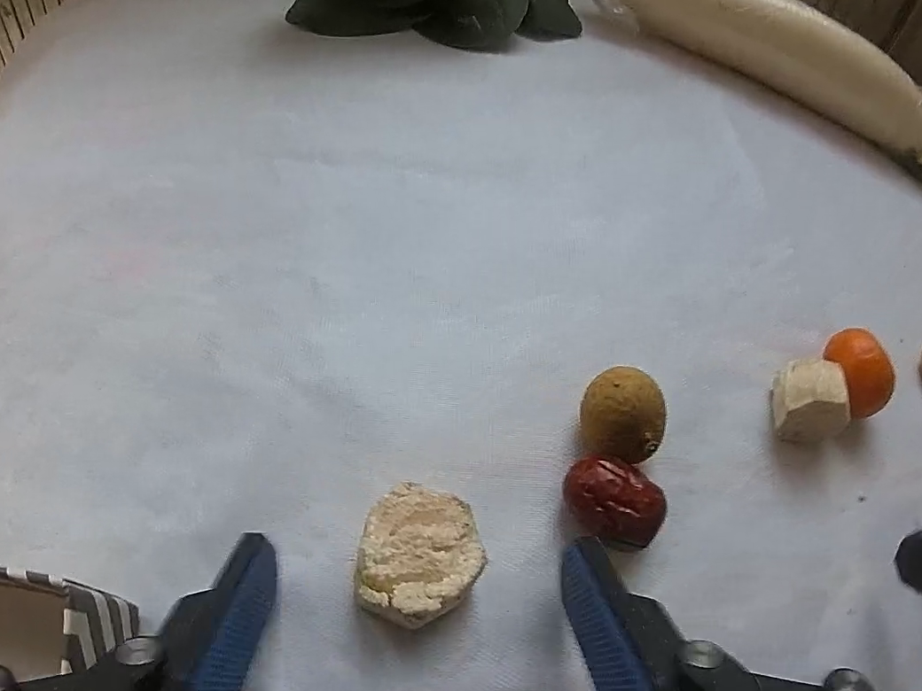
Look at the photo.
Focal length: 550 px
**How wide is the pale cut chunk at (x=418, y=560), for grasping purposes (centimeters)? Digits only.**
2.7

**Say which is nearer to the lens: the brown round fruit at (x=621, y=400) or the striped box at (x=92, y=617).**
striped box

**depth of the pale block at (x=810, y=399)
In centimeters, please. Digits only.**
13.1

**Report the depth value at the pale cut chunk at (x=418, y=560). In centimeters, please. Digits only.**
11.4

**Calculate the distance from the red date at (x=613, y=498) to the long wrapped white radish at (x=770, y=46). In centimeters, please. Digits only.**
30.7

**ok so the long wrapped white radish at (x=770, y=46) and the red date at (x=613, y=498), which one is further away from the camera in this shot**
long wrapped white radish

